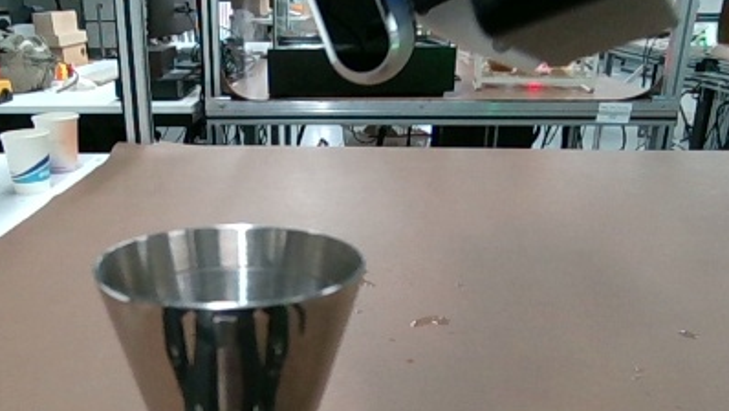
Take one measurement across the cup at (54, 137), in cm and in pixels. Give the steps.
True size ≈ 9.4 cm
Edges: (54, 112), (54, 173)
Size in pixels = 173 - 112 = 61 px
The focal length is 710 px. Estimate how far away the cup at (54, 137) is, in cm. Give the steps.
Depth = focal length × true size / size in pixels = 710 × 9.4 / 61 = 109.4 cm
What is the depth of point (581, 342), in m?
0.555
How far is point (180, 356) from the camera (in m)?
0.108
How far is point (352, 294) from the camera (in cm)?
11.9
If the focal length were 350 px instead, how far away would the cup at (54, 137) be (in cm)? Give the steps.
Depth = focal length × true size / size in pixels = 350 × 9.4 / 61 = 53.9 cm
